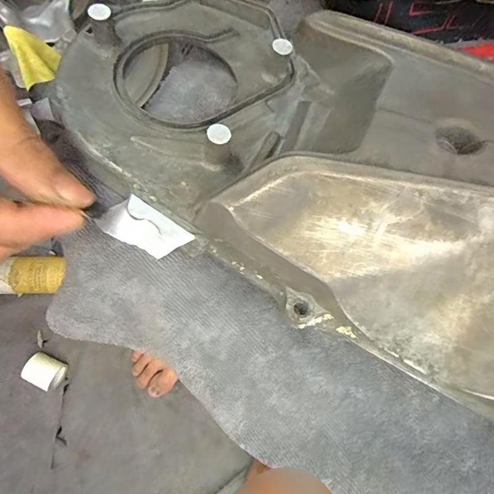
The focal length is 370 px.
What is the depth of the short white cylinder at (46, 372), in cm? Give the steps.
Opposite edges: (26, 361), (62, 381)
True size ≈ 6.6 cm
Apparent size = √((62 − 26)² + (381 − 361)²) = 41 px
Depth = focal length × true size / apparent size = 370 × 6.6 / 41 = 59.6 cm
